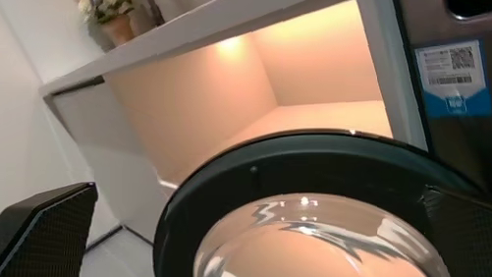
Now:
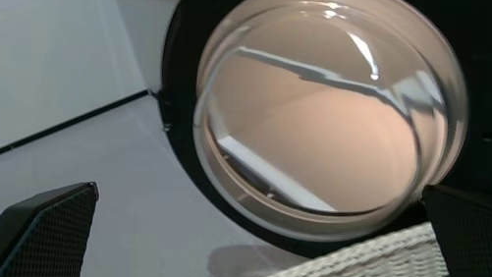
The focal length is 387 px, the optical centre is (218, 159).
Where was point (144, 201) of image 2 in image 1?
out of view
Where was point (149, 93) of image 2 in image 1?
[124, 228]
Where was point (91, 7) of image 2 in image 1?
[55, 160]
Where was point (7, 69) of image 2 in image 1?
out of view
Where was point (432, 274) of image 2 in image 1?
out of view
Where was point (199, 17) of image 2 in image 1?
[186, 230]
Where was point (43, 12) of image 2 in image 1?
[8, 174]
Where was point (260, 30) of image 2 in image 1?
[248, 245]
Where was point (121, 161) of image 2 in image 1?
out of view
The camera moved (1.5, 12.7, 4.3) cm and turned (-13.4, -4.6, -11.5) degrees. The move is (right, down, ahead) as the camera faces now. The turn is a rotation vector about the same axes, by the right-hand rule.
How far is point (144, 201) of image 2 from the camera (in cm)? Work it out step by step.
Same point in image 1: out of view, so can't triangulate
Depth: about 110.7 cm
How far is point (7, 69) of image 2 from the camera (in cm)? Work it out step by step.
Same point in image 1: out of view, so can't triangulate
Depth: about 153.7 cm
